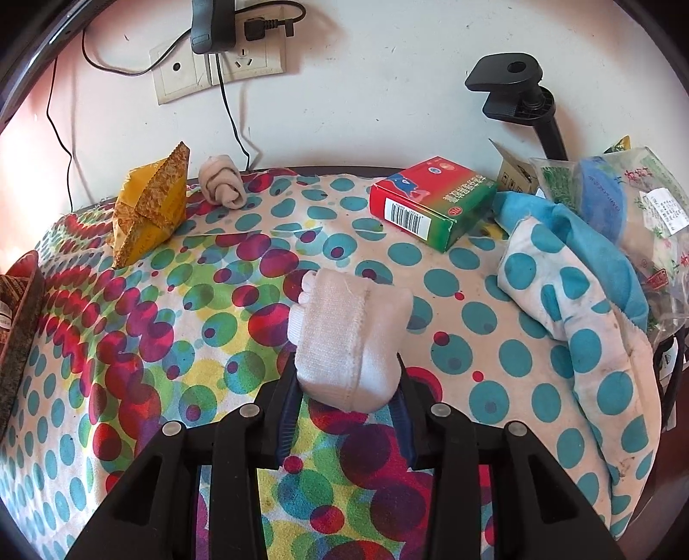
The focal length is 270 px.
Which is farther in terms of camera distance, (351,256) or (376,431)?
(351,256)

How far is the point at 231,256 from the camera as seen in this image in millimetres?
187

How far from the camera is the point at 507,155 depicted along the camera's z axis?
238mm

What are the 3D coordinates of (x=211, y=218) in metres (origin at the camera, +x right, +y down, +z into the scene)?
(-0.125, -0.071, 0.223)

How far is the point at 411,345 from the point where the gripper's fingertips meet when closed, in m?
0.037

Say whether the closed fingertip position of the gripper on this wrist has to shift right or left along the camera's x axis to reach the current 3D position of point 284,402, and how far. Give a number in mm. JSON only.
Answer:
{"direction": "left", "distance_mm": 21}

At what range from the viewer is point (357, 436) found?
0.355ft

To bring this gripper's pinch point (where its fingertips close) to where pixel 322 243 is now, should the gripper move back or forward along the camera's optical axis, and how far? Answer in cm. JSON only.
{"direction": "forward", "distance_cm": 6.1}

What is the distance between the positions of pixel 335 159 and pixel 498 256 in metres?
0.212

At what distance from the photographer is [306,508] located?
86mm

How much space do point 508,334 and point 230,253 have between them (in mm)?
203

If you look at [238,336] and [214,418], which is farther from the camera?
[238,336]

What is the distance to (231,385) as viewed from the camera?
0.409ft

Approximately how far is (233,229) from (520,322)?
231 millimetres

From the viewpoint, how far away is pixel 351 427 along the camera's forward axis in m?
0.111

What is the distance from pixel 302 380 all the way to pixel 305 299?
33mm

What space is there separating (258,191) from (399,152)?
0.165m

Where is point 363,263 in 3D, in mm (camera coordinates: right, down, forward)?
(14, -20, 175)

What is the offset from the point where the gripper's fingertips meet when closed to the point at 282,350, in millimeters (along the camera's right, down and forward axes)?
(-34, -6, 9)

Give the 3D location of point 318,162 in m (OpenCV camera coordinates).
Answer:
(-0.030, -0.157, 0.291)

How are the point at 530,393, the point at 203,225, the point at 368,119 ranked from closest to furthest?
1. the point at 530,393
2. the point at 203,225
3. the point at 368,119

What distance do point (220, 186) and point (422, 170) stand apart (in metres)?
0.185

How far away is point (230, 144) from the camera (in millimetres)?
269

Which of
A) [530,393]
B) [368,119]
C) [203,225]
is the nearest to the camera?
[530,393]

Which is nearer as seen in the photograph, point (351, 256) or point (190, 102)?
point (351, 256)

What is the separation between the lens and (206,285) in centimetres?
16.9

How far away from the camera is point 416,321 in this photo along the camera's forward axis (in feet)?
0.485
